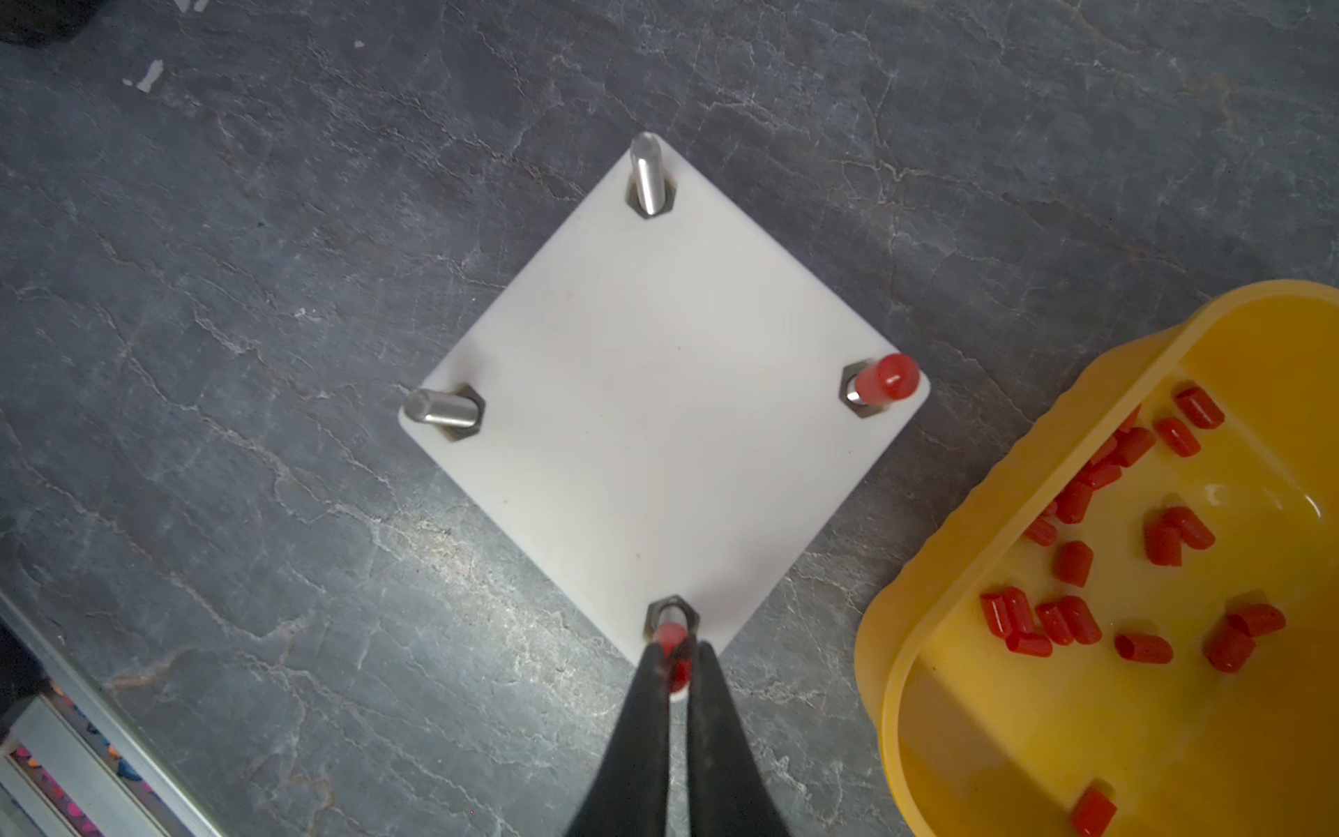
| the white box at [652, 406] aperture needed | 107 mm |
| camera-to-yellow tray at [892, 652] distance | 170 mm |
